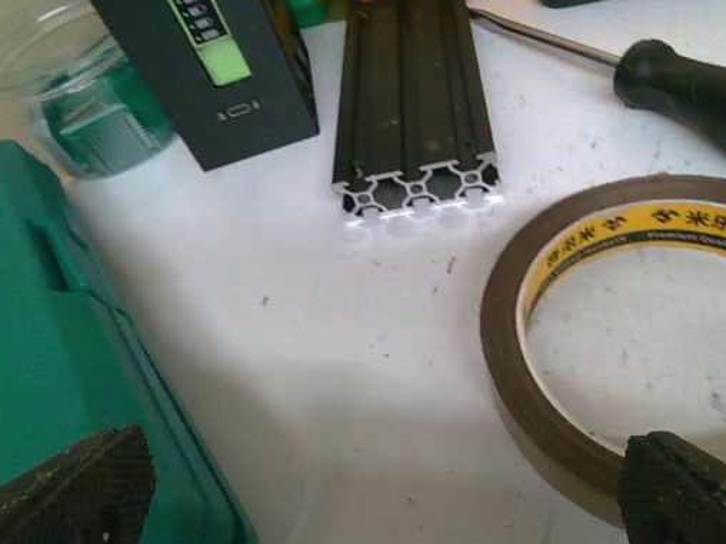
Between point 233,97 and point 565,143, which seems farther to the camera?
point 233,97

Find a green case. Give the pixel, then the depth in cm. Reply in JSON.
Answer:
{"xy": [6, 349], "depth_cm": 15.8}

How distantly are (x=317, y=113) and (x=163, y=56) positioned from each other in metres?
0.075

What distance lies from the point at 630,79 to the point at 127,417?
19.8 centimetres

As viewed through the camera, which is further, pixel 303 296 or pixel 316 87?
pixel 316 87

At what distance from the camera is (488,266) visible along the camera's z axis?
0.185 metres

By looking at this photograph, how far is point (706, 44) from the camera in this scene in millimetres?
220

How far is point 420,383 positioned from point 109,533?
98 millimetres

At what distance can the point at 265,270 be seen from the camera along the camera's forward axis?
214mm

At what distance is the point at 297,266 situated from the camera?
0.210 metres

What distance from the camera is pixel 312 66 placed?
299 millimetres

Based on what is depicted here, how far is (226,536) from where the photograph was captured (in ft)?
0.417

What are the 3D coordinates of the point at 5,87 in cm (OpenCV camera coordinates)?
(-16.0, -8.2, 25.2)

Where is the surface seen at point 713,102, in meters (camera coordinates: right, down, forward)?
(0.114, -0.055, 0.175)

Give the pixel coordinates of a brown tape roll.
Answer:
[549,391]

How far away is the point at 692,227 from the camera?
0.159 m

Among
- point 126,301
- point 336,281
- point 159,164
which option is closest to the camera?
point 336,281

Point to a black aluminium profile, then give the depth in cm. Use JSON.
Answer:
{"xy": [413, 92], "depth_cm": 22.8}

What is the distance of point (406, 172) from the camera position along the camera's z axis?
0.201 meters

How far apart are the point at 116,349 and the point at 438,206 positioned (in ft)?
0.389
